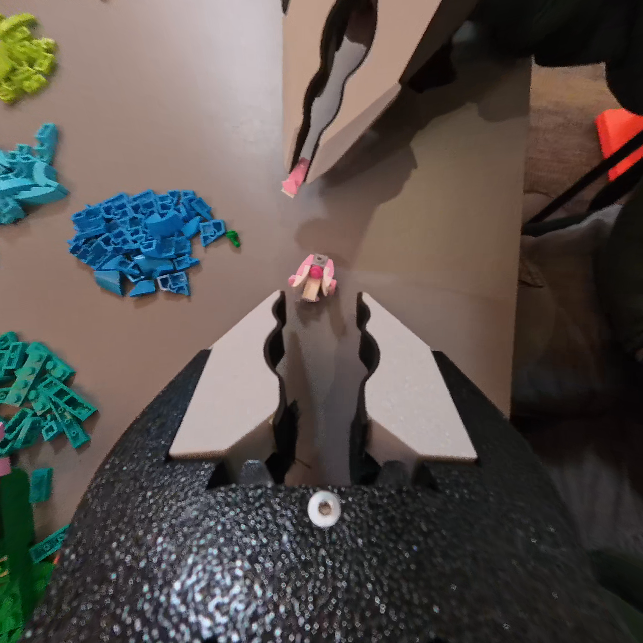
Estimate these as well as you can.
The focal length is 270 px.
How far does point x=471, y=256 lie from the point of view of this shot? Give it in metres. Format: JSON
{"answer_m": 0.169}

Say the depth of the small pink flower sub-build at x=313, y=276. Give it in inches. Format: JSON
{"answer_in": 6.2}

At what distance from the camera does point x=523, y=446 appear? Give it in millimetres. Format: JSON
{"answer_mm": 64}

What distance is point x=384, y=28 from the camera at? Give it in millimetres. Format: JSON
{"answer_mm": 121}

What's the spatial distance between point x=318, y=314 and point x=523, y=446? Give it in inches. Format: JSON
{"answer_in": 4.6}

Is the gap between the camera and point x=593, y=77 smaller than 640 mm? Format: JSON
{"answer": false}

